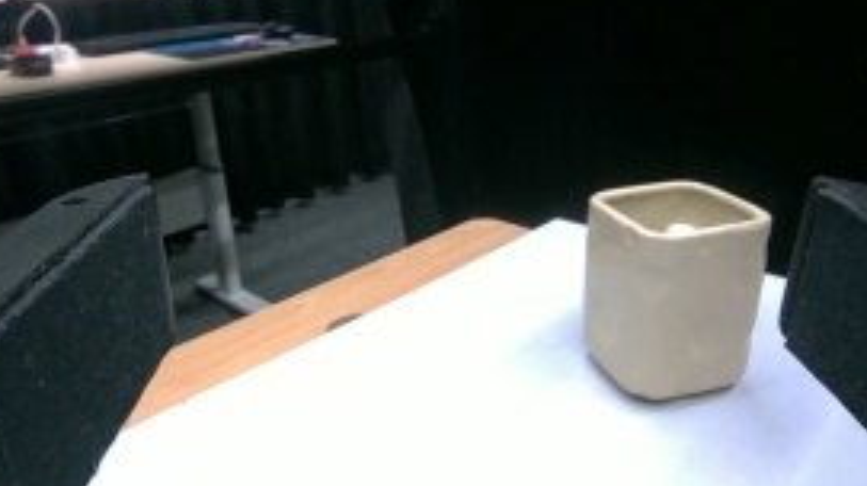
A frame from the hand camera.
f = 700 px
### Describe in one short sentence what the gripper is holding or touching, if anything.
The gripper doesn't appear to be holding anything.

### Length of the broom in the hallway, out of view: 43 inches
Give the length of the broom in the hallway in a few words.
43 inches

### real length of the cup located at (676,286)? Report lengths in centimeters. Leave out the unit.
13.8

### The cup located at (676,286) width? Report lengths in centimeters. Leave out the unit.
9.8

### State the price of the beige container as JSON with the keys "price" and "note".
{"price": null, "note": "The price can't be told from the photo."}

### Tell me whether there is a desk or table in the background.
Yes, there is.

